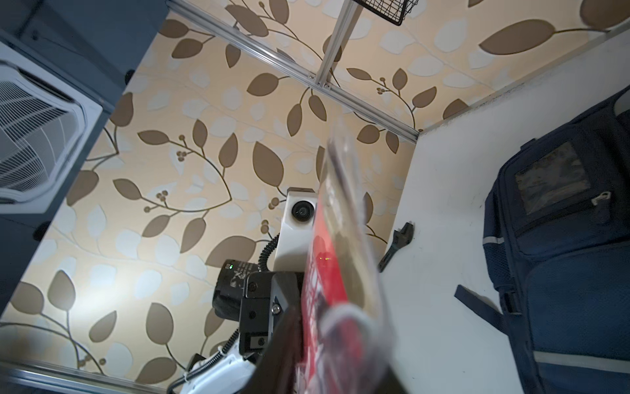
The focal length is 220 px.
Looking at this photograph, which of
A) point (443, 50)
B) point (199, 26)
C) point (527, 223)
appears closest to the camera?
point (527, 223)

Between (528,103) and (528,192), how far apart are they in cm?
24.3

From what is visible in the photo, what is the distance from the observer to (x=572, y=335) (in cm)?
21.4

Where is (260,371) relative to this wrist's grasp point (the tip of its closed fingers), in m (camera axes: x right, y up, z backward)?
(-0.017, 0.001, 0.029)

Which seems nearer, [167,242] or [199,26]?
[167,242]

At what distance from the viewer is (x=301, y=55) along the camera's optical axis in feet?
2.380

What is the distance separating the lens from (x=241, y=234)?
71.2 cm

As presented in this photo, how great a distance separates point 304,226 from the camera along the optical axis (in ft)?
0.740

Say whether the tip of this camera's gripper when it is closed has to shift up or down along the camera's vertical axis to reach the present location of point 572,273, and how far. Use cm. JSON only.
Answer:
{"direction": "down", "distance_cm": 3.2}

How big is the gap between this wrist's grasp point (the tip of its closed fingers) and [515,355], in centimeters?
35.8

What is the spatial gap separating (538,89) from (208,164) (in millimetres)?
852

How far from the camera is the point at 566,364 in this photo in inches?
8.22

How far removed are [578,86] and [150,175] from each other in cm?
100.9

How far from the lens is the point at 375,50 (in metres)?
0.600

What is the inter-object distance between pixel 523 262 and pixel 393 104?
608mm

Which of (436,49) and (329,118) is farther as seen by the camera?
(329,118)

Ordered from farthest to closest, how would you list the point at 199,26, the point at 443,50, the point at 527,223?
the point at 199,26 > the point at 443,50 > the point at 527,223

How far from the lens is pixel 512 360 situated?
1.076 feet

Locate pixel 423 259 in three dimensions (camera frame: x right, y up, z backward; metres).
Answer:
(0.262, -0.166, -0.571)

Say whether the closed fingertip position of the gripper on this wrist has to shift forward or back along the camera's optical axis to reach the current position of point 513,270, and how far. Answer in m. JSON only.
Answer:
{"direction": "forward", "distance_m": 0.224}

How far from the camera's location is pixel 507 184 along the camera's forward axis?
0.377m

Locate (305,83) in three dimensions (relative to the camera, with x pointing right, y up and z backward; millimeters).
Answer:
(-60, 368, -804)

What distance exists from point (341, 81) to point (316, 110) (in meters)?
0.127

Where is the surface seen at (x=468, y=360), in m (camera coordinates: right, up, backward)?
(0.255, -0.278, -0.385)

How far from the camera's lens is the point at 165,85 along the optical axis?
690 millimetres

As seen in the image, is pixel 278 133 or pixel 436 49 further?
pixel 278 133

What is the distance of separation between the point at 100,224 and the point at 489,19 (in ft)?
3.456
